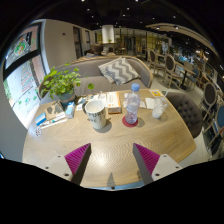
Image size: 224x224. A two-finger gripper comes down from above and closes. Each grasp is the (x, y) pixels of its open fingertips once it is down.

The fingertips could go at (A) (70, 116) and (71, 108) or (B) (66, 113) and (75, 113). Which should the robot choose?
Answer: B

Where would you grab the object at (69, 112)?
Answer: [[65, 116], [75, 114]]

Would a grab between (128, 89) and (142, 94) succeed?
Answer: Yes

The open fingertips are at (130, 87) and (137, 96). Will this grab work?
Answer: Yes

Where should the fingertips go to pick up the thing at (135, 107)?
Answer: [[126, 89], [144, 93]]

